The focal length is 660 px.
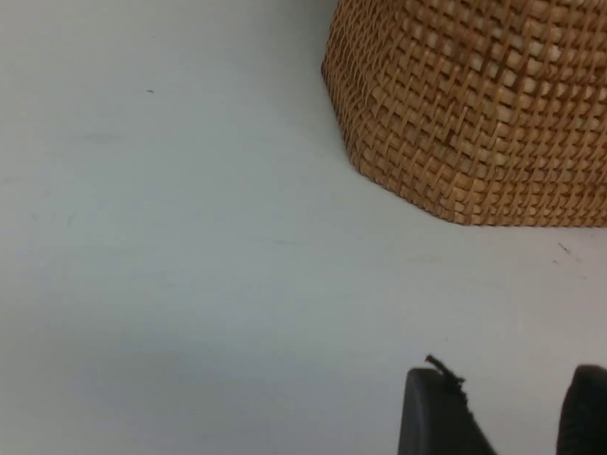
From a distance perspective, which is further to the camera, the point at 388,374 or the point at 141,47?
the point at 141,47

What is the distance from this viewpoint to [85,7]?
1.259 feet

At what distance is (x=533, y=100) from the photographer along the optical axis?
0.913ft

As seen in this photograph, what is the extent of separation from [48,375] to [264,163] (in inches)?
6.04

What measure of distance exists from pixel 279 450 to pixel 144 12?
28.4 centimetres

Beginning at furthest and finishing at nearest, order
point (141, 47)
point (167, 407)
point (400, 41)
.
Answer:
point (141, 47)
point (400, 41)
point (167, 407)

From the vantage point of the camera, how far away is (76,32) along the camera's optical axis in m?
0.363

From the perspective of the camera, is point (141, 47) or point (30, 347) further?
point (141, 47)

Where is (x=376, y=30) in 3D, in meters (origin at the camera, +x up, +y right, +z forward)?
(0.092, 0.033, 0.315)

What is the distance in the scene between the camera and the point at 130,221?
0.908 feet

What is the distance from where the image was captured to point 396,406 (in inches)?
9.82

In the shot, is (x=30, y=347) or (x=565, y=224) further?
(x=565, y=224)

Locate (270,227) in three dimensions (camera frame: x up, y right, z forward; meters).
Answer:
(0.000, -0.015, 0.298)

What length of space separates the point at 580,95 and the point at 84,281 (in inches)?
8.41

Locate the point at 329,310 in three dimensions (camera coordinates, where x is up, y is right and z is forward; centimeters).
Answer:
(-3.5, 1.1, 27.3)

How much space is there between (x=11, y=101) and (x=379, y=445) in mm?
228

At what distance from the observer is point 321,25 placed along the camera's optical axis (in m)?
0.445

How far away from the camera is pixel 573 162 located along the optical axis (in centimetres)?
31.0

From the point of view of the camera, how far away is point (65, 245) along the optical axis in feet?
0.846

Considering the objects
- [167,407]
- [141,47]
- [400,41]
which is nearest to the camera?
[167,407]

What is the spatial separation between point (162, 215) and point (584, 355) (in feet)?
0.636

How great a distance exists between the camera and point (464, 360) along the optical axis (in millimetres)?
275

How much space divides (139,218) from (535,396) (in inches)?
7.04
